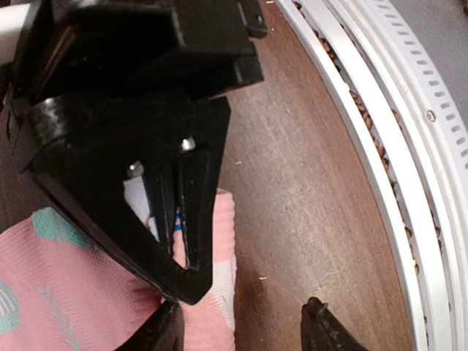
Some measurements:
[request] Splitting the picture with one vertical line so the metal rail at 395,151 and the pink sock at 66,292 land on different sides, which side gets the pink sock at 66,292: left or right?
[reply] left
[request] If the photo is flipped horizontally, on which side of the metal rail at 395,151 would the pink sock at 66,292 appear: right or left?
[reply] right
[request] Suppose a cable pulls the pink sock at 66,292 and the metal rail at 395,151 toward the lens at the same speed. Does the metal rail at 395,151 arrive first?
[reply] no
